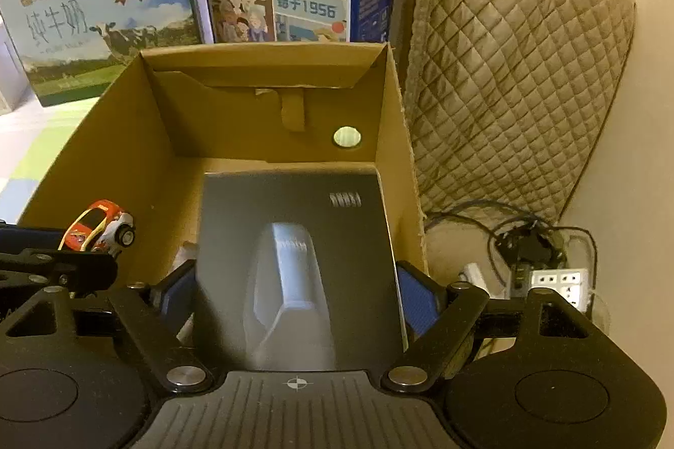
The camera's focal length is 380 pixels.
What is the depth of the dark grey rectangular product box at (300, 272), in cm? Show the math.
Physical size ≈ 6.8 cm
Edges: (196, 272), (395, 273)
Size in pixels = √((395 - 196)² + (273 - 272)²) = 199 px
Depth = focal length · physical size / size in pixels = 380 · 6.8 / 199 = 13.0 cm
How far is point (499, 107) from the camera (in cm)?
52.0
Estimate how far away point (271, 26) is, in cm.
42.6
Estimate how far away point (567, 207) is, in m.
0.642
